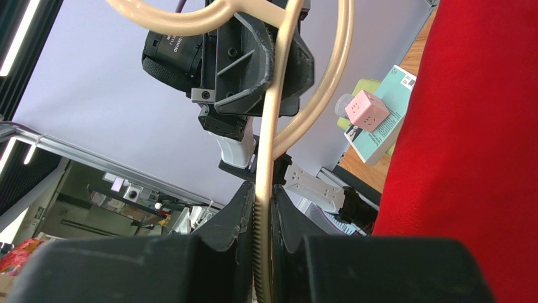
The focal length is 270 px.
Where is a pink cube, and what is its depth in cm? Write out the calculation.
Pixel: (366, 108)
Opposite edges: (353, 98), (379, 124)
Size in pixels = √((379 - 353)² + (124 - 98)²) = 37 px
Real size ≈ 8.0 cm
Distance = focal length × real size / size in pixels = 270 × 8.0 / 37 = 58.4 cm
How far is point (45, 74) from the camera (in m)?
0.66
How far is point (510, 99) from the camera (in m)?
0.17
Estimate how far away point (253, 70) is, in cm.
16.2
